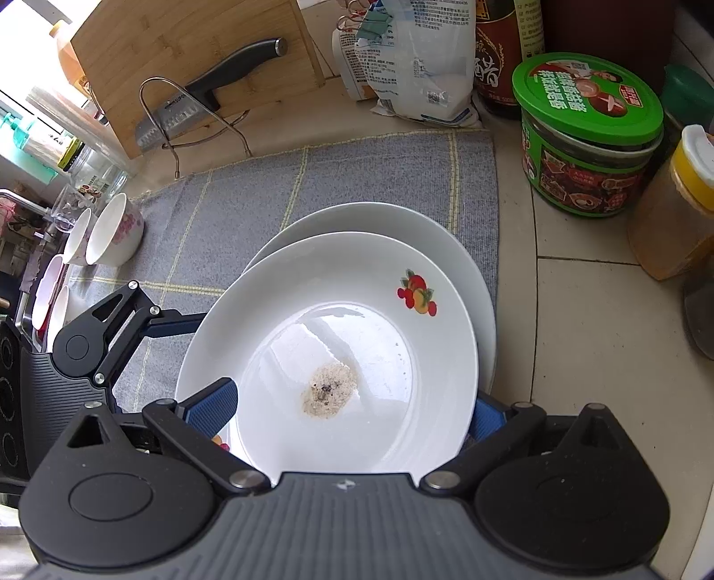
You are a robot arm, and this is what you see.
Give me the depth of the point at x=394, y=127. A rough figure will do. ~11 inches
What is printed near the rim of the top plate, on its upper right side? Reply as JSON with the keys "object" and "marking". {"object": "plate", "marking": "colorful fruit design"}
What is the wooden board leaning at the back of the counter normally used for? It is normally used as a surface for cutting and chopping food.
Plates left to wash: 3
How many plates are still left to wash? 3 plates
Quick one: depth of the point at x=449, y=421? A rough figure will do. ~5 inches
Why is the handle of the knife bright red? It isn't red; the handle is black.
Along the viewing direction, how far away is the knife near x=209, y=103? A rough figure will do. ~11 inches
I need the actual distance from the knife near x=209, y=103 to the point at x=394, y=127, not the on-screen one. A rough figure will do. ~8 inches
